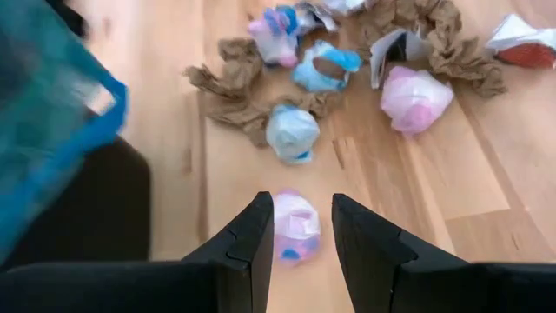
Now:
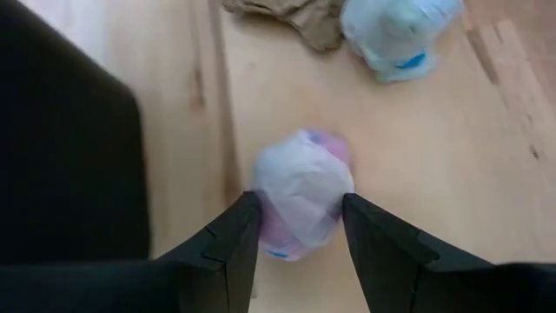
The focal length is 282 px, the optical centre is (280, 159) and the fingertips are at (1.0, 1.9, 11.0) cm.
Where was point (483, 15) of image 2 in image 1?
[340, 132]
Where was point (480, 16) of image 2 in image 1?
[339, 133]
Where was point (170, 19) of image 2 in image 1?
[175, 117]
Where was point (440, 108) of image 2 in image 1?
[316, 180]
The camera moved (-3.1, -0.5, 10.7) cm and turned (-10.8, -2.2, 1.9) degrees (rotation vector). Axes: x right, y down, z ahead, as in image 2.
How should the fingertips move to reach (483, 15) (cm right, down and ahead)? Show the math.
Same point in image 1: (340, 132)
Lens distortion: small
With the camera's turn undone = (340, 132) rotated by (10.8, 2.2, -1.9) degrees = (352, 74)
Parallax in x = 352 - 483 = -131 px
Pixels from centre = 352 - 280 = 72 px
Depth = (focal length * move right - pixels from centre * move ahead) / parallax = (282 * (-3.1) - 72 * 10.7) / (-131) = (-874.2 - 770.4) / (-131) = -1644.6 / (-131) = 12.6 cm
Right of the camera ~ 9.2 cm
Down from the camera ~ -6.6 cm
From the fingertips = (right, down, depth) - fingertips = (9.2, -6.6, 12.6) - (1.0, 1.9, 11.0) = (8.2, -8.5, 1.6) cm
Would closing now pinch that exact spot? no
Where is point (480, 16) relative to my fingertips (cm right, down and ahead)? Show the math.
Same point in image 1: (339, 133)
Lens distortion: small
With the camera's turn undone = (339, 133) rotated by (10.8, 2.2, -1.9) degrees = (351, 75)
Parallax in x = 351 - 480 = -129 px
Pixels from centre = 351 - 280 = 71 px
Depth = (focal length * move right - pixels from centre * move ahead) / parallax = (282 * (-3.1) - 71 * 10.7) / (-129) = (-874.2 - 759.7) / (-129) = -1633.9 / (-129) = 12.7 cm
Right of the camera ~ 9.2 cm
Down from the camera ~ -6.5 cm
From the fingertips = (right, down, depth) - fingertips = (9.2, -6.5, 12.7) - (1.0, 1.9, 11.0) = (8.2, -8.4, 1.7) cm
Would closing now pinch that exact spot? no
